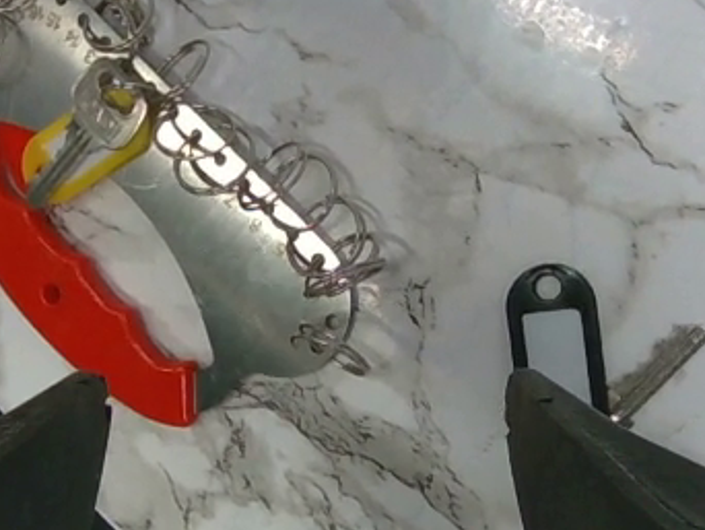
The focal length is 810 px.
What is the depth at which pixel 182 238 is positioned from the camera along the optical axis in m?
0.24

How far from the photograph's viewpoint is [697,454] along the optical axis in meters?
0.20

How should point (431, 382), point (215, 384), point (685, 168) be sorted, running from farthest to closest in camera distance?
1. point (215, 384)
2. point (431, 382)
3. point (685, 168)

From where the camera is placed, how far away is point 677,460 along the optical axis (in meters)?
0.10

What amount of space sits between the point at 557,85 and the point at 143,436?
160mm

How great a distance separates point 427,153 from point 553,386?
0.10 meters

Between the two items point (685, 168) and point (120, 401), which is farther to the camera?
point (120, 401)

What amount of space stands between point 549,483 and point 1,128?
0.21 m

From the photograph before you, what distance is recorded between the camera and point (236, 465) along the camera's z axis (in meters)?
0.24

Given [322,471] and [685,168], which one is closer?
[685,168]

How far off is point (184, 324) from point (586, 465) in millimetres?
164

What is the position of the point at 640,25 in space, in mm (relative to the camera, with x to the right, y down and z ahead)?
(68, -57, 194)

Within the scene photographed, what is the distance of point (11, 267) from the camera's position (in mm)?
254

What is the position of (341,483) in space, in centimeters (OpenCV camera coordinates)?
(-0.3, 6.2, 22.9)

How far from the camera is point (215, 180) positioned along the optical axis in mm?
231

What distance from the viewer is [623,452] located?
10.1 centimetres

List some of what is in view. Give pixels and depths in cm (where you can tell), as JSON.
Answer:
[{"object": "loose silver key", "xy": [660, 368], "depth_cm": 19.8}, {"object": "keyring", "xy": [557, 326]}]

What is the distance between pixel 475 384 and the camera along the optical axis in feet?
0.70
